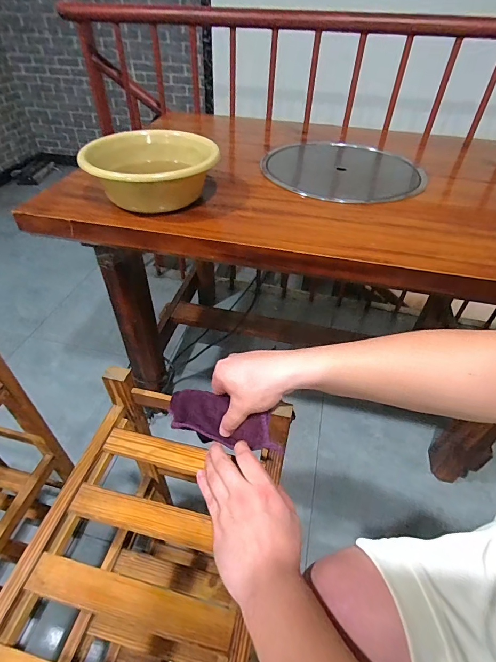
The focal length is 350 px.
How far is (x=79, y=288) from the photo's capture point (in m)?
1.767

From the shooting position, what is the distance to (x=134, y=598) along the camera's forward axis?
14.29 inches

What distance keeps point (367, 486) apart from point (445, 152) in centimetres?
102.5

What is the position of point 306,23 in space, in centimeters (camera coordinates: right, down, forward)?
(18.8, -97.8, 112.9)

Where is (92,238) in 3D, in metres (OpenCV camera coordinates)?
(-0.301, -0.177, 0.685)

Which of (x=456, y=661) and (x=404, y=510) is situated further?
(x=404, y=510)

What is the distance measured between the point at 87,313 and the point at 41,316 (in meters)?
0.227

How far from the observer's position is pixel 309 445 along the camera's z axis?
117.9cm

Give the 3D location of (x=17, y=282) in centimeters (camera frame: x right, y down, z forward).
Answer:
(-118.7, -25.1, 182.6)

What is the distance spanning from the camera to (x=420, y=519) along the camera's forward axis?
3.419 ft

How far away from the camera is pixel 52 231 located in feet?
2.295

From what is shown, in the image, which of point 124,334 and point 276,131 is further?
point 276,131

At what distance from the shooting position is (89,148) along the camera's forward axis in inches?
27.63

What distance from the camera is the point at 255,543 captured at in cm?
35.4

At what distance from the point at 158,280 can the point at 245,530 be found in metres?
1.618

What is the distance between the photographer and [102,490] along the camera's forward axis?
1.439 ft

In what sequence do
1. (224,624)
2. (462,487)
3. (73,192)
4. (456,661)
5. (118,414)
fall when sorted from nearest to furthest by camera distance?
(456,661)
(224,624)
(118,414)
(73,192)
(462,487)

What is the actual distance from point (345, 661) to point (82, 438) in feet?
3.887

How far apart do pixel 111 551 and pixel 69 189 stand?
2.330 feet

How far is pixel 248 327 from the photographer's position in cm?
130.9

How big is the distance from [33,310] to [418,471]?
1732 mm

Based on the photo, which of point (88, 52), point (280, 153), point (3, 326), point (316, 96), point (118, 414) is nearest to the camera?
point (118, 414)
